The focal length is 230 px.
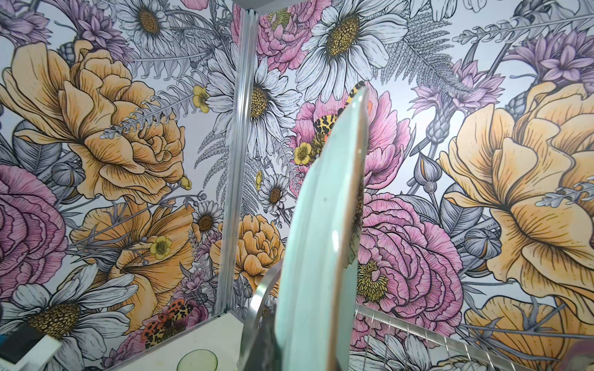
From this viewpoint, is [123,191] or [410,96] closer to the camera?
[410,96]

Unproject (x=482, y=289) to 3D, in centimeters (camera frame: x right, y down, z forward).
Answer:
(32.9, 17.2, 41.0)

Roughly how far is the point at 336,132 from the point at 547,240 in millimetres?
483

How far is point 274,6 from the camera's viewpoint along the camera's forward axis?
0.72 meters

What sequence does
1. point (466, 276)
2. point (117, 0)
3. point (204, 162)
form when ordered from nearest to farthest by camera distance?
point (466, 276)
point (117, 0)
point (204, 162)

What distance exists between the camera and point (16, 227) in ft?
1.40

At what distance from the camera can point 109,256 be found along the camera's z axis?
54.9 centimetres

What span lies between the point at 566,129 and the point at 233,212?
786 mm

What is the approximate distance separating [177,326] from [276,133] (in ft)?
2.16

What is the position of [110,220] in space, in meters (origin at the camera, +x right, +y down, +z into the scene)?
(-0.449, 0.078, 0.541)

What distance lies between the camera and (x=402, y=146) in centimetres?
49.8

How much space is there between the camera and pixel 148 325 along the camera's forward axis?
0.65m

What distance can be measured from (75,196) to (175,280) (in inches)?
13.39

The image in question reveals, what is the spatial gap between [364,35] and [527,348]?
637 mm

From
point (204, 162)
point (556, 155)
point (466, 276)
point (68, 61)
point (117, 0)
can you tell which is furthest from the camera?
point (204, 162)

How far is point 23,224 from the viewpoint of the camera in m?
0.43

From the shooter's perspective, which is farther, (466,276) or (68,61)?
(68,61)

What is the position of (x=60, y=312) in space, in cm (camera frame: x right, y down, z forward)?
(-52.8, 26.4, 49.0)

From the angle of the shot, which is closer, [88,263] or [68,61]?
[68,61]

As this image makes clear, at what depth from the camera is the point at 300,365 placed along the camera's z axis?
0.06 m

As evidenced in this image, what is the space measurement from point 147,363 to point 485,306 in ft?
2.51

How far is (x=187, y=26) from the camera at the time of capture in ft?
2.03

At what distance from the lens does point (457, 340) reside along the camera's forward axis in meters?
0.43
